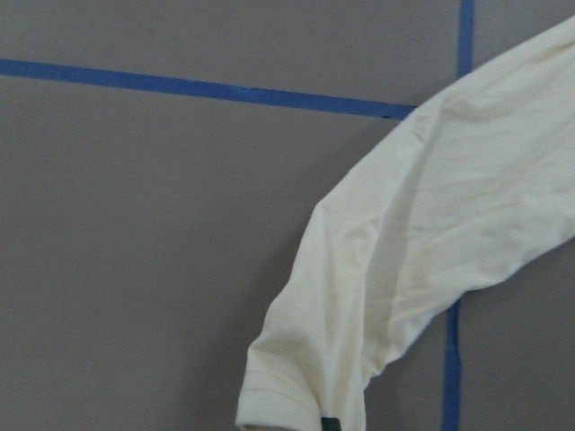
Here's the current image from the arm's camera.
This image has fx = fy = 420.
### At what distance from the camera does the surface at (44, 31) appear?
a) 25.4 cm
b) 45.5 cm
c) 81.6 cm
a) 25.4 cm

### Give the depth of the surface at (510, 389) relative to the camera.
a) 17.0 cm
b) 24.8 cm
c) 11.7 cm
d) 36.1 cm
b) 24.8 cm

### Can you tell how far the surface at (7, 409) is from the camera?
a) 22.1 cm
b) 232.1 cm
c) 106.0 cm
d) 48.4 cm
a) 22.1 cm

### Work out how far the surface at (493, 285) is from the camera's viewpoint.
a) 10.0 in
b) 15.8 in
a) 10.0 in

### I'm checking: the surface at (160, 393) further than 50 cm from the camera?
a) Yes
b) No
b) No

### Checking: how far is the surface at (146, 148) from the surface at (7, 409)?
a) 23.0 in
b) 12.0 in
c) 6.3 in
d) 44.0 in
c) 6.3 in

